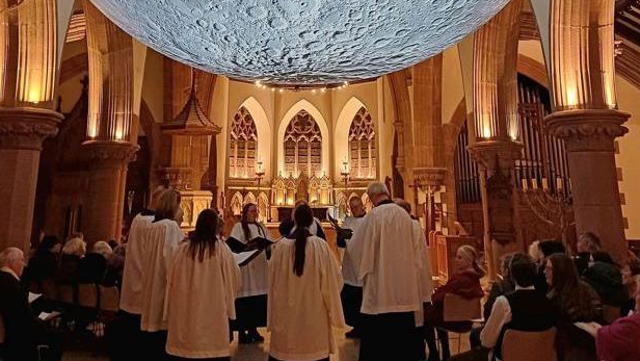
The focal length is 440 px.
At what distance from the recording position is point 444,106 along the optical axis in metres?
12.0

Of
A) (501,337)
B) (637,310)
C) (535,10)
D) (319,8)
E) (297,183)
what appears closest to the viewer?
(319,8)

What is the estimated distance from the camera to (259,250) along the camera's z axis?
453cm

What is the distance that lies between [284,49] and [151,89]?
11.8 metres

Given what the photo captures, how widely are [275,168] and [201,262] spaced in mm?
15415

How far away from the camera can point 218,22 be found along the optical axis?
68 centimetres

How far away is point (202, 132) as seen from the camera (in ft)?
25.5

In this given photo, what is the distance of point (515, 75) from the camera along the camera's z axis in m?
8.10

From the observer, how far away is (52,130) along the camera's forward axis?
5382 mm

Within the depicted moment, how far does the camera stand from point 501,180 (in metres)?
7.45

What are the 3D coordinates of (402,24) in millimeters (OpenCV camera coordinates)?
(132, -249, 710)

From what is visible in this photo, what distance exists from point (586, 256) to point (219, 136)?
12.8m

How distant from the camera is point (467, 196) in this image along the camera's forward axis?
1311 centimetres

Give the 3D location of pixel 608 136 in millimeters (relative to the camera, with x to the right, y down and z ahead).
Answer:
(3455, -522, 5354)

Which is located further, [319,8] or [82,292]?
[82,292]

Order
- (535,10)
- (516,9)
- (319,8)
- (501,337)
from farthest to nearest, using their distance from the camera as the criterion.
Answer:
1. (516,9)
2. (535,10)
3. (501,337)
4. (319,8)

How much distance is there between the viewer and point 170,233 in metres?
3.33

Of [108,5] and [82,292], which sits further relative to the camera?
[82,292]

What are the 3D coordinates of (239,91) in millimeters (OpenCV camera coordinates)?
(-3131, -3465, 17111)

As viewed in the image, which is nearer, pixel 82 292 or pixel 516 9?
pixel 82 292

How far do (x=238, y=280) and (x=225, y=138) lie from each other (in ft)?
44.6

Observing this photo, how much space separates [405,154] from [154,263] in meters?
10.0

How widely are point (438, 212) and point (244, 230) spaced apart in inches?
263
